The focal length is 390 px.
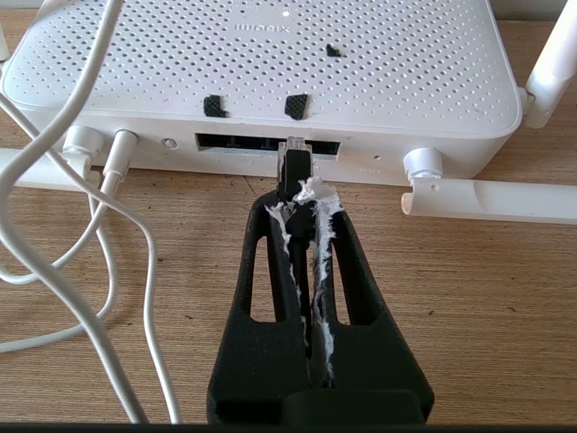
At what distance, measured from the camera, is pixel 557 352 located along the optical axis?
143 millimetres

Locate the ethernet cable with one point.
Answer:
[293,165]

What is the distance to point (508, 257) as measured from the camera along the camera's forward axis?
0.526ft

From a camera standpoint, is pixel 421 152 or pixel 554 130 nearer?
pixel 421 152

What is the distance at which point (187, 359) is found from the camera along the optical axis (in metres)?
0.133

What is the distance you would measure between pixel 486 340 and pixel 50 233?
0.170 m

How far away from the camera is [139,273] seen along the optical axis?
146 mm

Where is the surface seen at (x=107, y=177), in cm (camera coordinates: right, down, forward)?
(-6.4, -1.4, 13.5)

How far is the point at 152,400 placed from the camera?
127mm

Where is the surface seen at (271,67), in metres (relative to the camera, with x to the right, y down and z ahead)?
(-0.007, -0.057, 0.152)

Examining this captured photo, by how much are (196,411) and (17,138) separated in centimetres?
14.4

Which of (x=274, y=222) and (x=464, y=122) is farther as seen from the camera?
(x=464, y=122)

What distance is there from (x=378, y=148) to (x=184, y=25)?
0.093 m

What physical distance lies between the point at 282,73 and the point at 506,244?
11.2 cm

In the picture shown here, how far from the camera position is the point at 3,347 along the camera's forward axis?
12.3 centimetres

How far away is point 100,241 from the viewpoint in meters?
0.148

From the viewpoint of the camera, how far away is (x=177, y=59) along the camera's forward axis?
150mm

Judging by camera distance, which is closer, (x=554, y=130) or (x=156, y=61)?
(x=156, y=61)
